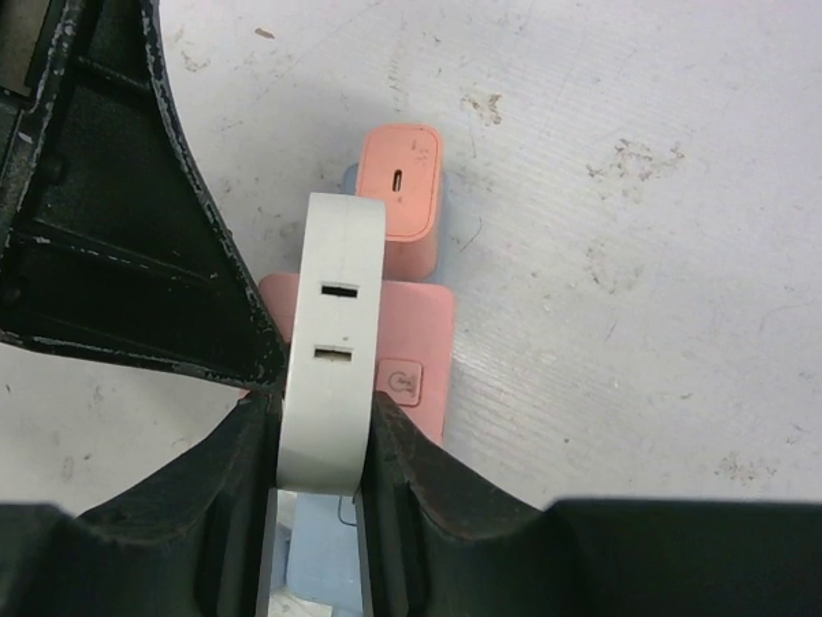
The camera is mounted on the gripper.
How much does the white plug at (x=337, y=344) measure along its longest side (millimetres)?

61 millimetres

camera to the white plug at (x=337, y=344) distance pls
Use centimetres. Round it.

12 centimetres

